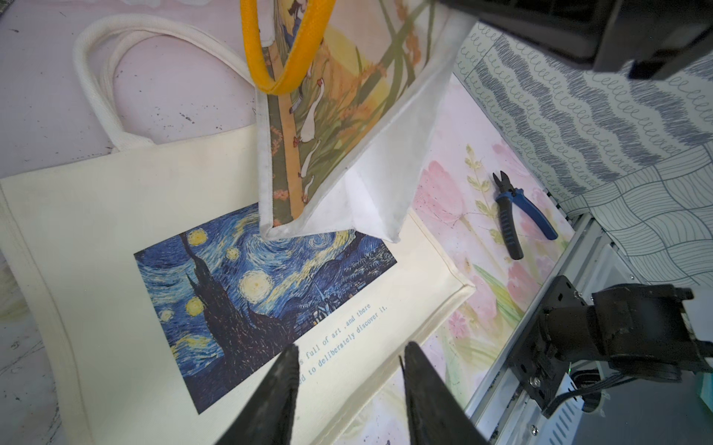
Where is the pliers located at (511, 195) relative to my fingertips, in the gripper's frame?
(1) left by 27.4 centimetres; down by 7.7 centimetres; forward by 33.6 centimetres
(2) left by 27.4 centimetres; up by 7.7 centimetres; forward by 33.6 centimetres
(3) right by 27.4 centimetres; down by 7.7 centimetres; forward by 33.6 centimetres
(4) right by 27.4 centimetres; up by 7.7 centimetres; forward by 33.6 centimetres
(3) right by 27.4 centimetres; down by 7.7 centimetres; forward by 33.6 centimetres
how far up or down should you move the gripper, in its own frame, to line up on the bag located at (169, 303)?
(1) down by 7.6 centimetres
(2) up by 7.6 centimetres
(1) down by 7.6 centimetres
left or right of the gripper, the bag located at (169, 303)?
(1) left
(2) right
(1) left
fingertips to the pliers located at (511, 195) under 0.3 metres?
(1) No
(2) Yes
(1) No
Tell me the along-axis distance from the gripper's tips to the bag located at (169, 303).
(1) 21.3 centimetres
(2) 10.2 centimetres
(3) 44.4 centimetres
(2) 10.2 centimetres
